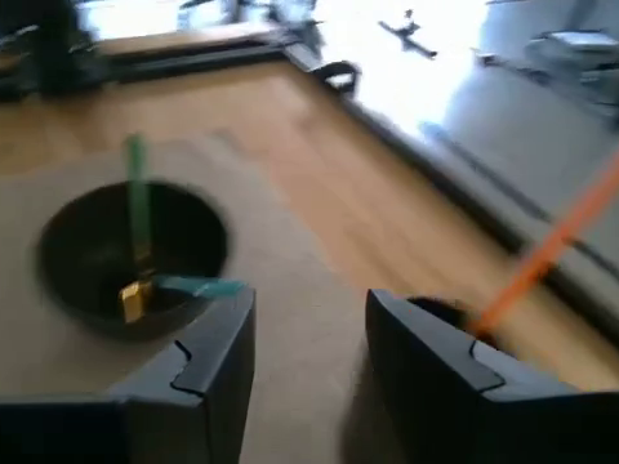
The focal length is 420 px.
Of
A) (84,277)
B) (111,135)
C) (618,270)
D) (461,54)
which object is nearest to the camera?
(84,277)

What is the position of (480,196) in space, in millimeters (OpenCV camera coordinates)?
(197, -41, 504)

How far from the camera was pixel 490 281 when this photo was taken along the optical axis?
16.96 inches

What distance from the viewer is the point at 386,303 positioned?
95 millimetres

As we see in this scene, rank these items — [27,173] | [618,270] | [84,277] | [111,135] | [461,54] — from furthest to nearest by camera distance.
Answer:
[461,54] → [618,270] → [111,135] → [27,173] → [84,277]

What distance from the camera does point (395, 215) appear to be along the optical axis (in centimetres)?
48.7

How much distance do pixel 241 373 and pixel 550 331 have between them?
395 mm

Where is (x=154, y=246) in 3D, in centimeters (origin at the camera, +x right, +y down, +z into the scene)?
(-14.0, 1.3, 36.8)

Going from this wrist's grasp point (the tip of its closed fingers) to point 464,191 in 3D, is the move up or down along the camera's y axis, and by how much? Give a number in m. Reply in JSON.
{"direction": "up", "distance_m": 0.067}

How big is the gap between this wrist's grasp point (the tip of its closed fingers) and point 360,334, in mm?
271

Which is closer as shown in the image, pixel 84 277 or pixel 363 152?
pixel 84 277

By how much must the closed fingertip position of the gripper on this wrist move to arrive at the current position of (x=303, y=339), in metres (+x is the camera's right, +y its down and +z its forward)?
(-0.007, 0.073, 0.248)

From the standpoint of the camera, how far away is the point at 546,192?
202.5 cm

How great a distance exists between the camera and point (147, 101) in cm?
60.5

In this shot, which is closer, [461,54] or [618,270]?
[618,270]

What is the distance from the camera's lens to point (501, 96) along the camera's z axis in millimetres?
2714

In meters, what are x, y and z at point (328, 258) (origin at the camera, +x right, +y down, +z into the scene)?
(0.018, 0.027, 0.427)

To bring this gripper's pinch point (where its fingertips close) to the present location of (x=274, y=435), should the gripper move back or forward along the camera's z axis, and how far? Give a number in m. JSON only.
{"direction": "forward", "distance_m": 0.189}

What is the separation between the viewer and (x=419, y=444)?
7.9 centimetres

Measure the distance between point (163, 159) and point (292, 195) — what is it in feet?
0.56

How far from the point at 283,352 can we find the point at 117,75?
1.682 feet

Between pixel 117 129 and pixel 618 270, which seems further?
pixel 618 270

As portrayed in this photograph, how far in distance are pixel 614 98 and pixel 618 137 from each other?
454mm

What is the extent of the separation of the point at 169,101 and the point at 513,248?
0.50 m

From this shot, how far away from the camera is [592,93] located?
2.87 meters

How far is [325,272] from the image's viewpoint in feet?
1.36

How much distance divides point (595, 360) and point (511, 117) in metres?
2.45
